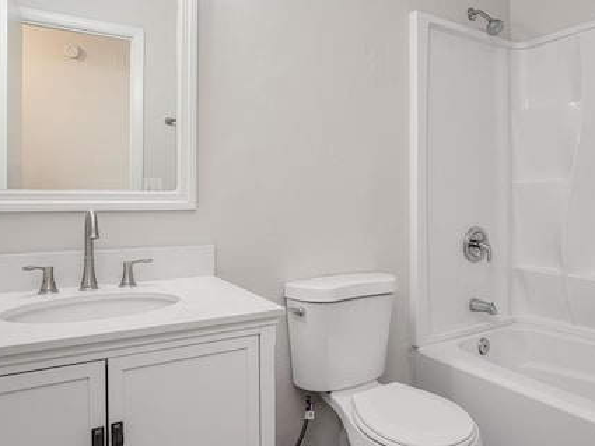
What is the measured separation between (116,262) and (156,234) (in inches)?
5.7

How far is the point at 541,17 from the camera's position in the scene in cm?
224

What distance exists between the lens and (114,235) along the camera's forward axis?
4.88ft

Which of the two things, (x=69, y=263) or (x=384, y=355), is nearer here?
(x=69, y=263)

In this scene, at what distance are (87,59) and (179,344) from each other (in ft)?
3.15

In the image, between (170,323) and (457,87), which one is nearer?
(170,323)

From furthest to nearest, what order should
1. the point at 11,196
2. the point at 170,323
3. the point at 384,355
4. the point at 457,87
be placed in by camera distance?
the point at 457,87
the point at 384,355
the point at 11,196
the point at 170,323

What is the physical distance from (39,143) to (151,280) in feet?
1.73

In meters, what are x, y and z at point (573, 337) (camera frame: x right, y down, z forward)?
(1.32, 0.55, 2.07)

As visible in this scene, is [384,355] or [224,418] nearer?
[224,418]

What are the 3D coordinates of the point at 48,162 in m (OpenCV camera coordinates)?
(-0.73, -0.18, 1.42)

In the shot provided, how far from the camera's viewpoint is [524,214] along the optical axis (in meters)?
2.32

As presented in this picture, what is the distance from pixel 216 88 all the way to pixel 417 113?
0.94 meters

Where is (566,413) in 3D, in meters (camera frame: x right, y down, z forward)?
(0.87, 0.62, 1.42)

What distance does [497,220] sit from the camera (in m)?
2.35

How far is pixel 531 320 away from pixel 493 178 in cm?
78

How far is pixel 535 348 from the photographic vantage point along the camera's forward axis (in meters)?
2.20

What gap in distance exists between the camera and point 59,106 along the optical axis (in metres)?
1.43

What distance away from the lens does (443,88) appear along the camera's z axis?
2132 millimetres

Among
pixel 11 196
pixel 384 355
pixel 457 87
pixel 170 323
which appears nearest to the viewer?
pixel 170 323

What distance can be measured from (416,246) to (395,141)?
1.63ft

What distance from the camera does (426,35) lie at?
2030 mm

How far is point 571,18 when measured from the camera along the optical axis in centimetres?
209
